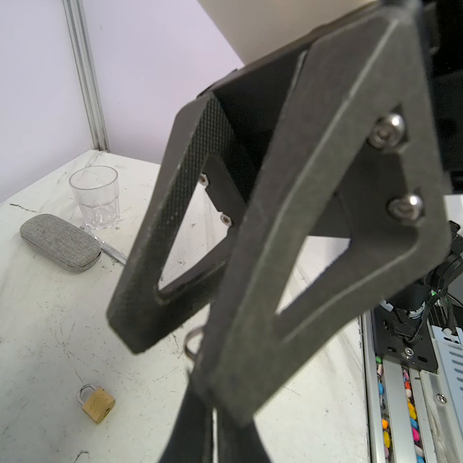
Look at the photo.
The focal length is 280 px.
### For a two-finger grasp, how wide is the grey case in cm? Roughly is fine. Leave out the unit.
6

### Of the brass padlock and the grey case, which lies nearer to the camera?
brass padlock

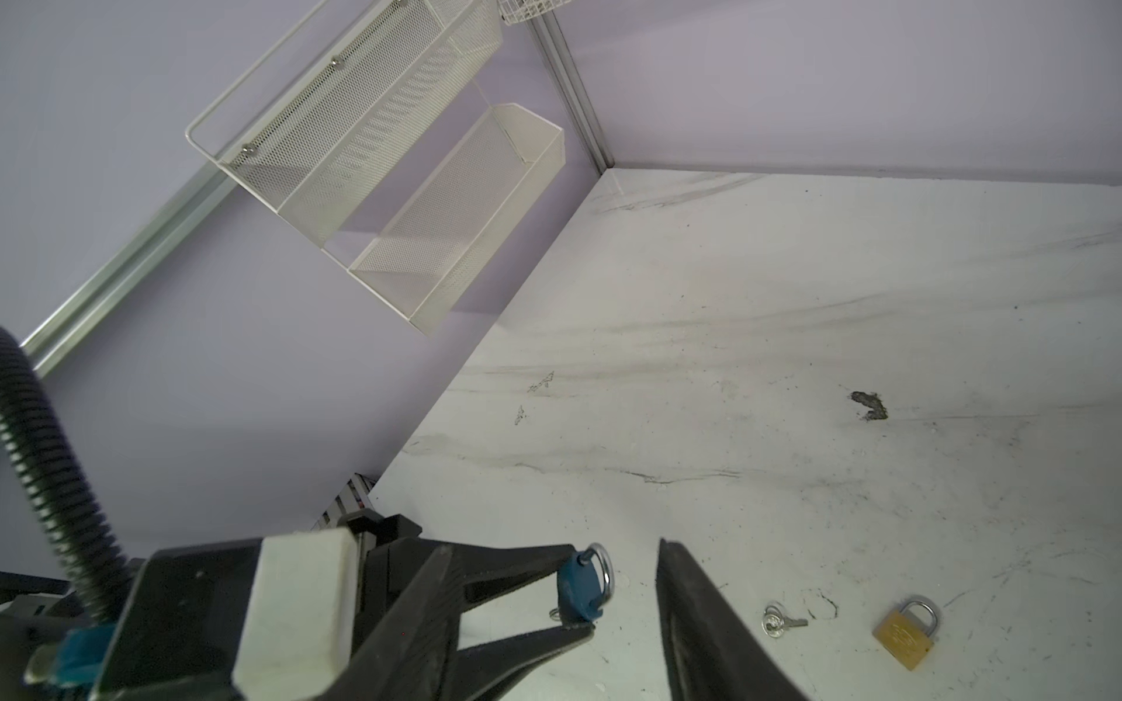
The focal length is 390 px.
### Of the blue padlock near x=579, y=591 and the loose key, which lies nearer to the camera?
blue padlock

